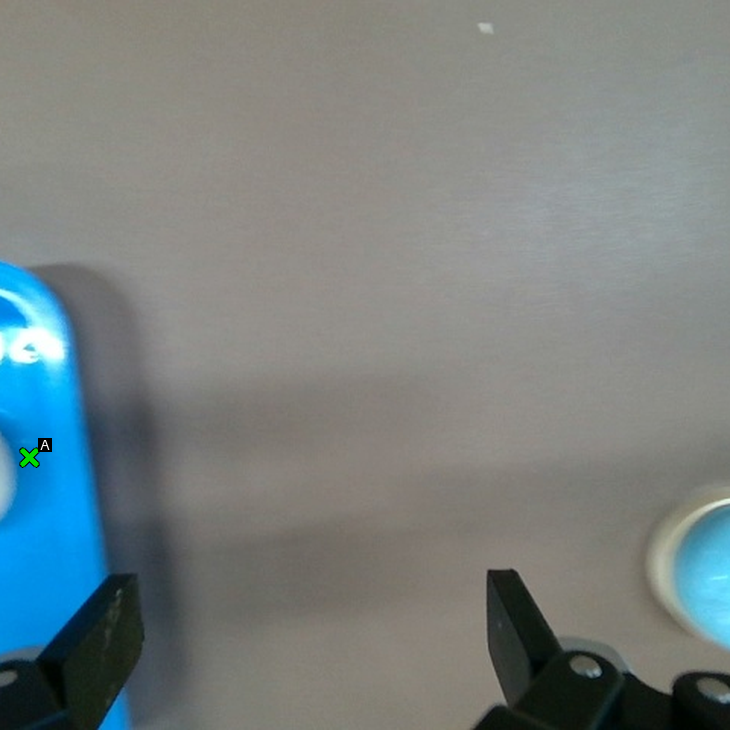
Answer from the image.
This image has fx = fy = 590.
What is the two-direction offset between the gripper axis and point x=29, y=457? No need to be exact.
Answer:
14 centimetres left, then 1 centimetre up
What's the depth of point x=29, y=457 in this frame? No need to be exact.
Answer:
27 centimetres
